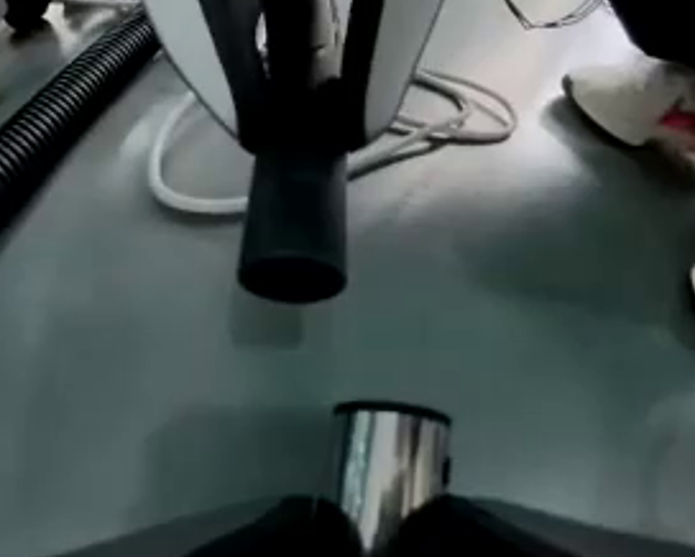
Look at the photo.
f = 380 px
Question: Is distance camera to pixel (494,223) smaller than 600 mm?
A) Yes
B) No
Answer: A

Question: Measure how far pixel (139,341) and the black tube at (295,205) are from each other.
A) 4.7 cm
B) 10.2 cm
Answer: B

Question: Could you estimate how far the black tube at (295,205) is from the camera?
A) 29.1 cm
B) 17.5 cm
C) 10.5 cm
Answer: C

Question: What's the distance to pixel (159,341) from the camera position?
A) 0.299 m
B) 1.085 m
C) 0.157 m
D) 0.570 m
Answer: C

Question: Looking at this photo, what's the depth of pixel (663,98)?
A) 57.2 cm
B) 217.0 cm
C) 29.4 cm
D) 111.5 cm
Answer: C

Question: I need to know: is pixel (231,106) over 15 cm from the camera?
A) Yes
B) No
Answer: B

